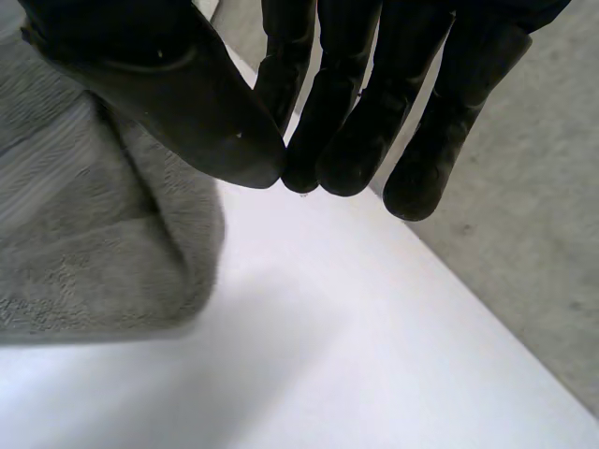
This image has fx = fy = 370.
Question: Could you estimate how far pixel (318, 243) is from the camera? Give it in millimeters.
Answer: Somewhere near 482 mm.

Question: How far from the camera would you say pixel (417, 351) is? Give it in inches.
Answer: Roughly 17.2 in.

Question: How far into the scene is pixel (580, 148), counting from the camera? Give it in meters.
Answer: Roughly 0.552 m from the viewpoint.

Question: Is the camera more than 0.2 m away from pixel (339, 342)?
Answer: yes

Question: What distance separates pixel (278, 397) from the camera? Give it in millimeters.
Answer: It's 296 mm away.

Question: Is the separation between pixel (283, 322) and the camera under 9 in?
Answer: no

